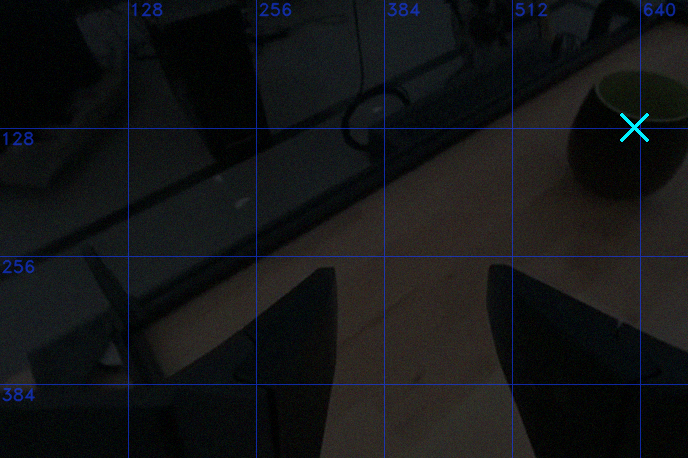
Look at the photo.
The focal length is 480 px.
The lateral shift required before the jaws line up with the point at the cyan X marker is 9 inches right.
